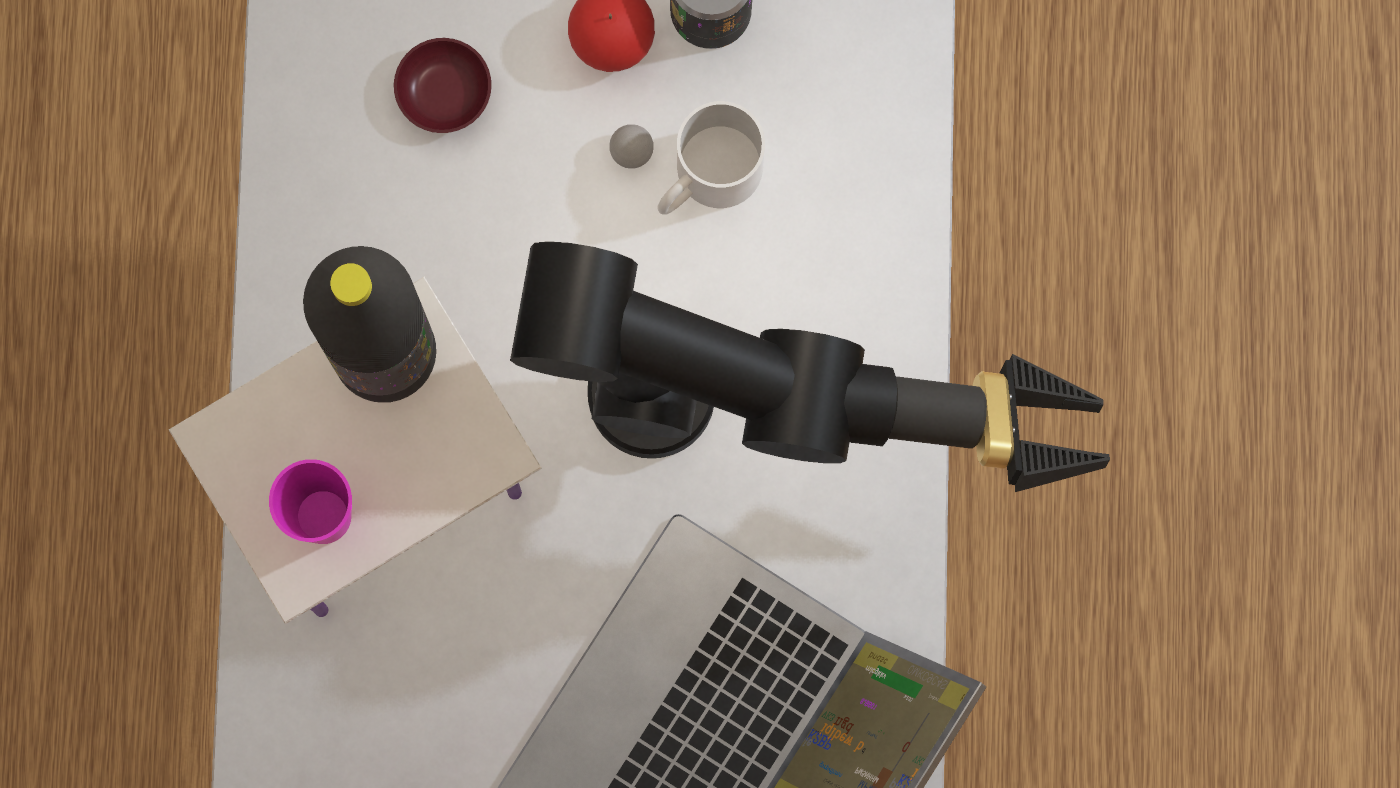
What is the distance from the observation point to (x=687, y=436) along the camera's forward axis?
3122mm

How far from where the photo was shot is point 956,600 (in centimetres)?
414.1

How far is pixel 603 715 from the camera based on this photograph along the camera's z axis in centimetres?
318.8

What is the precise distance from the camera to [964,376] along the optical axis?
13.718 feet

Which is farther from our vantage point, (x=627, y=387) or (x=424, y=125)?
(x=424, y=125)

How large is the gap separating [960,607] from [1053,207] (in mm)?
479

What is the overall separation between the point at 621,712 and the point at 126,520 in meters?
1.137

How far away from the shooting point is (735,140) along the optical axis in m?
3.276

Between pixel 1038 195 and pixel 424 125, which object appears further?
pixel 1038 195

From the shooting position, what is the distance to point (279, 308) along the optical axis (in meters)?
3.255

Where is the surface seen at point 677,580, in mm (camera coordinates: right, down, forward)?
(-20, 165, 3207)

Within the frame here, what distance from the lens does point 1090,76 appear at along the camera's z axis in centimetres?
423.7

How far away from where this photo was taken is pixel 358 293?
9.016 ft

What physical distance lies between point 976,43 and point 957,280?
0.283 m

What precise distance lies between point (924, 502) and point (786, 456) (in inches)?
10.67

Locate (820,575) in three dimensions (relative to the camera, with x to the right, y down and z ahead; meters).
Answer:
(0.107, 0.161, 3.220)

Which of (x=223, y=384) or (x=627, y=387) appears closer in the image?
(x=627, y=387)

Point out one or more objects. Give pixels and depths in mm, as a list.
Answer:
- mug (717, 157): 3274 mm
- bottle (370, 323): 2790 mm
